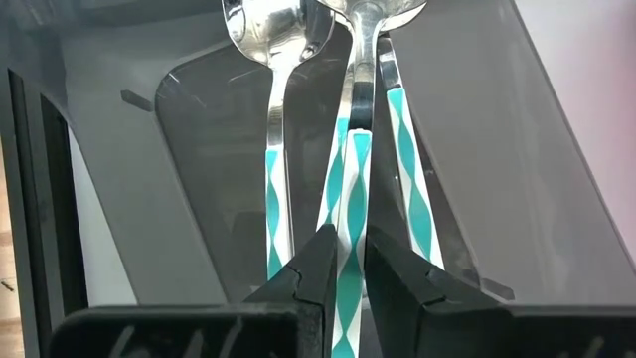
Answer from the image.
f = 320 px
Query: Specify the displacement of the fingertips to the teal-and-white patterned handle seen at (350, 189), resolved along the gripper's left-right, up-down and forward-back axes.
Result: 1 millimeter to the left, 19 millimeters up, 2 millimeters back
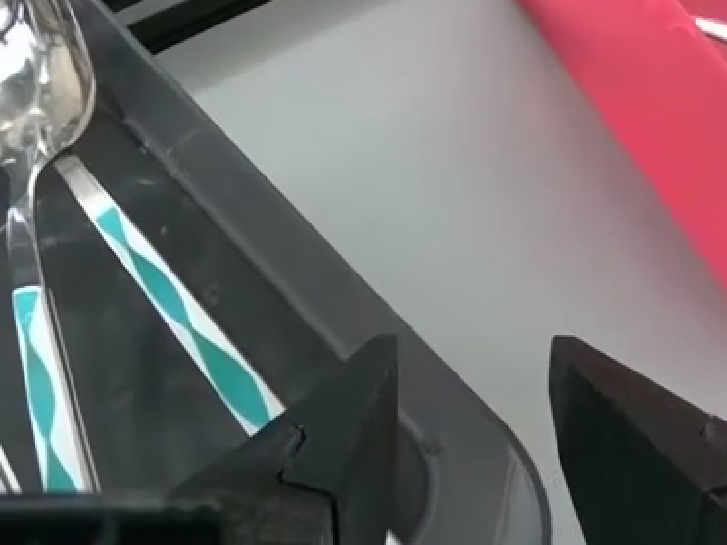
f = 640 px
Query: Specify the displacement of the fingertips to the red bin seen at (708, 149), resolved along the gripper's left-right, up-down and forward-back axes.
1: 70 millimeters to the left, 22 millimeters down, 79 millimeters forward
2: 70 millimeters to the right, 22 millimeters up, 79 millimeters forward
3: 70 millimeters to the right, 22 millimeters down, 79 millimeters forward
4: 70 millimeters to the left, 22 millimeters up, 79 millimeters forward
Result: 2
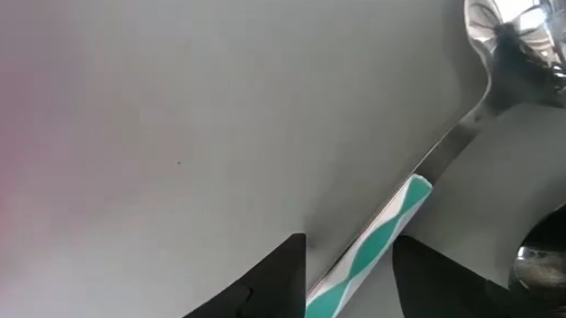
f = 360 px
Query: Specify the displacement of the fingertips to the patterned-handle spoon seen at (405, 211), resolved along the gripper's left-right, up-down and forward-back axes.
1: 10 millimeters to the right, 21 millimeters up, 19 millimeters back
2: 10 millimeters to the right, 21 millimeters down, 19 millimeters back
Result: 1
